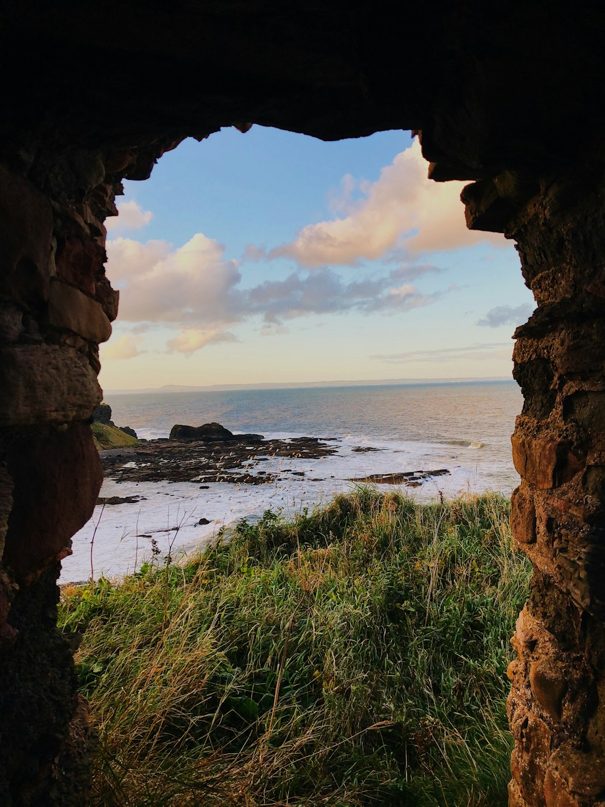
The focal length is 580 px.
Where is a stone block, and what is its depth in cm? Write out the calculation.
Location: (544, 461)
Endpoints: (512, 450), (578, 471)
Size in the image = √((578 - 512)² + (471 - 450)²) = 69 px
Physical size ≈ 17.0 cm
Distance from the camera = focal length · physical size / size in the image = 580 · 17.0 / 69 = 142.9 cm
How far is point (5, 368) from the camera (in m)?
1.282
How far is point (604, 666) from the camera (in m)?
1.351
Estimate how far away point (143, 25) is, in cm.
125.6
